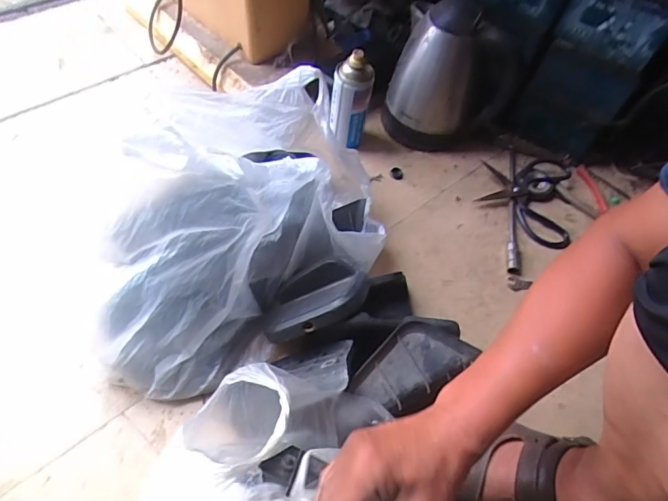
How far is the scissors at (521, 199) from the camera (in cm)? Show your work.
Opposite edges: (476, 200), (570, 242)
Physical size across the line of sight ≈ 18.5 cm
Size in the image = sqrt((570 - 476)^2 + (242 - 200)^2) = 103 px
Focal length ≈ 460 px
Depth = focal length * physical size / size in the image = 460 * 18.5 / 103 = 82.6 cm
